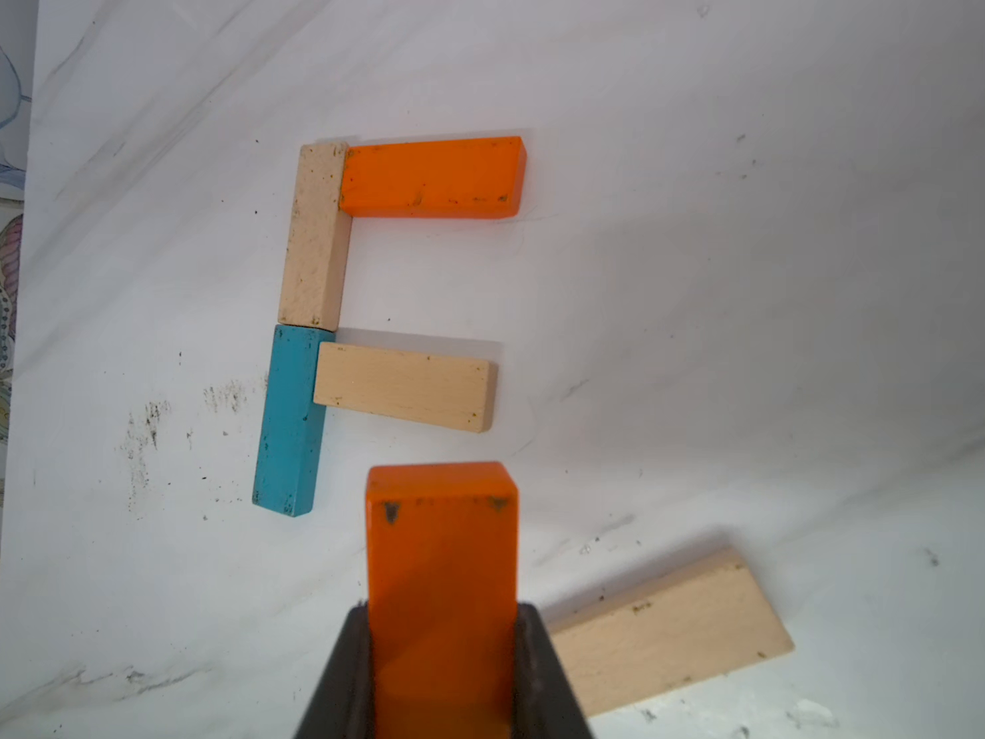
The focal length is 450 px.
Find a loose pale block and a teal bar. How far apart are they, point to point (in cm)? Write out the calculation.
Loose pale block: at (670, 633), depth ≈ 15.5 cm
Teal bar: at (290, 420), depth ≈ 22.6 cm
Offset across the image ≈ 16.8 cm
Depth offset = 22.6 - 15.5 = 7.1 cm
Total distance = sqrt(offset across the image^2 + depth offset^2) = sqrt(16.8^2 + 7.1^2) = 18.2 cm
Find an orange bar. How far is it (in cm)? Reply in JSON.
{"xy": [433, 177], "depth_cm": 20.4}
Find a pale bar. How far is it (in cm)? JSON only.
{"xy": [404, 387], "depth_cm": 20.4}
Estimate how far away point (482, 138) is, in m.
0.210
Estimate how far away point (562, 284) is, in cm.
19.1
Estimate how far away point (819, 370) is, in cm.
15.5
